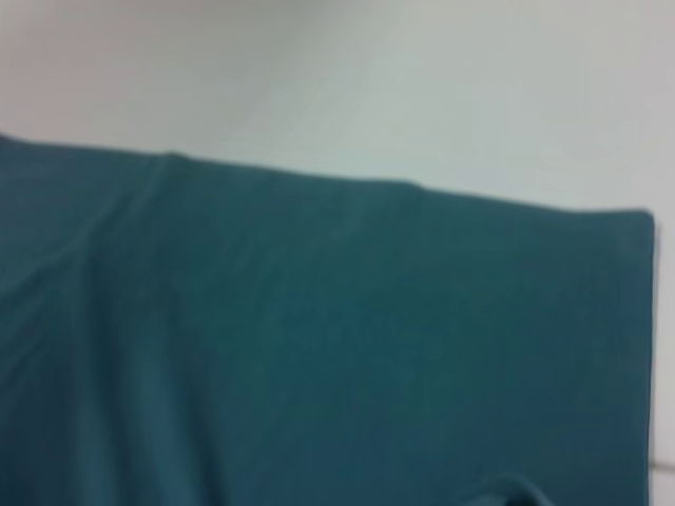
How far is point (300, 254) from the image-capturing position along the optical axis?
42.3cm

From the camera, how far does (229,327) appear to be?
37.8 centimetres

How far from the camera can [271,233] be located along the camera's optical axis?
0.441 metres

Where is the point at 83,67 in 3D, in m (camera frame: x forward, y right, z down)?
(0.669, -0.269, -0.196)

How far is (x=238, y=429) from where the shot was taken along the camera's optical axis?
0.325 m

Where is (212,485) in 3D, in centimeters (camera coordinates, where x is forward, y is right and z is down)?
(30.3, -6.1, 10.8)

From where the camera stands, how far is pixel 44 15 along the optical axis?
2.583 feet

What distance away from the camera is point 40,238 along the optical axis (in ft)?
1.490

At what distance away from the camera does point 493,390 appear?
1.090ft

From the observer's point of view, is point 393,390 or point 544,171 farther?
point 544,171

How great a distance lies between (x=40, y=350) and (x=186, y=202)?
14.9 cm

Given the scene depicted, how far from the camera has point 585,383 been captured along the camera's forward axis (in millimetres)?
333

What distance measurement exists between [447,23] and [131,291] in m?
0.467

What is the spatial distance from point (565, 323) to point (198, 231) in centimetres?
24.9

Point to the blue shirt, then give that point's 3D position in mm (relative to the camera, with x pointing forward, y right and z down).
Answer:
(317, 336), at (368, -15, 47)

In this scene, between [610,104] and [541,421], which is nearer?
[541,421]

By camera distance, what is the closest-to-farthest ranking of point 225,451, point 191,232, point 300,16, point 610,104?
point 225,451, point 191,232, point 610,104, point 300,16

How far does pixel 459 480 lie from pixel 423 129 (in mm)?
316
